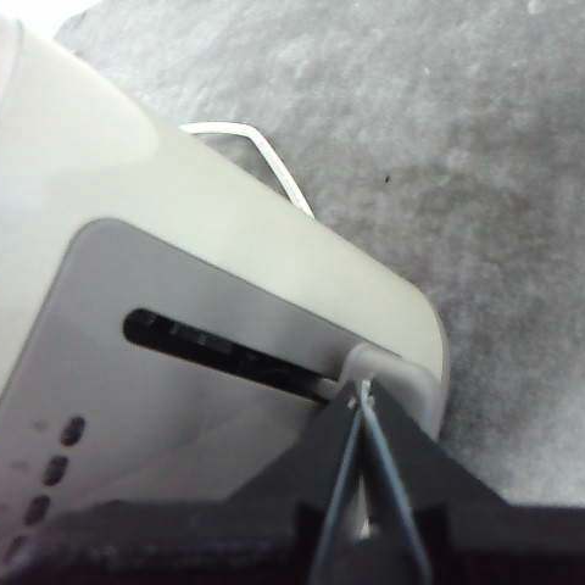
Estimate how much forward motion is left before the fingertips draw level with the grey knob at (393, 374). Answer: About 0.032 metres
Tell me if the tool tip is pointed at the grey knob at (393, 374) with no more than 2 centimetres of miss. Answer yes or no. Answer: Yes
